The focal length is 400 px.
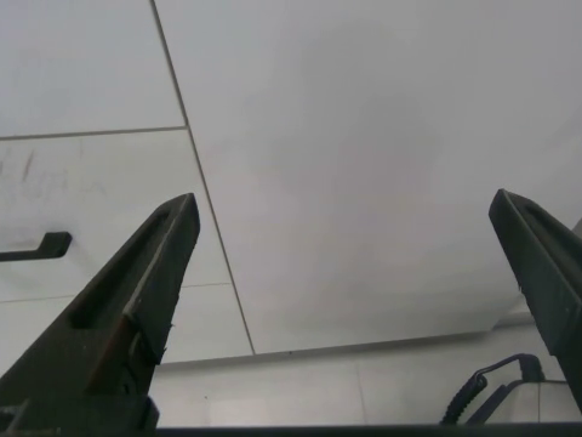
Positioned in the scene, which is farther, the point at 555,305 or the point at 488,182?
the point at 488,182

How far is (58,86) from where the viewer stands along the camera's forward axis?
270mm

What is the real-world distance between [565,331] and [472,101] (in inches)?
9.89

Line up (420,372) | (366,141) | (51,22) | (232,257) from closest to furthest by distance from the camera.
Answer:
(51,22) → (366,141) → (232,257) → (420,372)

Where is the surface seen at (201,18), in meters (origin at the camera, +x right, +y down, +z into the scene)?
(-0.052, -0.117, 0.241)

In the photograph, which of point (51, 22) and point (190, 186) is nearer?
point (51, 22)

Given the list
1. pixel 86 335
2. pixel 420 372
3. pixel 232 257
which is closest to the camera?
pixel 86 335

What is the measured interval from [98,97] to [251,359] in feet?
1.88

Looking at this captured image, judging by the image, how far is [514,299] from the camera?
596mm

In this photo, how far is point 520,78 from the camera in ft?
0.94

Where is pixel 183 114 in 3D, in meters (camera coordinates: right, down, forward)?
(-0.076, -0.073, 0.292)

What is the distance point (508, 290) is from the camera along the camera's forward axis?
22.42 inches

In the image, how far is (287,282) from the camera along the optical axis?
1.574ft

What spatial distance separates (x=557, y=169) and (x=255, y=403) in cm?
57.9

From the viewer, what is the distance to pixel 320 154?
328mm

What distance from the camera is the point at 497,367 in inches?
27.42

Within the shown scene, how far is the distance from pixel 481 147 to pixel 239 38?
219 millimetres

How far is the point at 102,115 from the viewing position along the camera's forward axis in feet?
0.94

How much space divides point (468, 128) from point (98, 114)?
27.7 cm

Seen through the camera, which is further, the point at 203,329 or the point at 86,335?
the point at 203,329

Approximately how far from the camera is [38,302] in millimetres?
477

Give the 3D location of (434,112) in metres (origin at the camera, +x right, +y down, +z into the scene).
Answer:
(0.110, -0.081, 0.303)

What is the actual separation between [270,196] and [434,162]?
0.15 metres
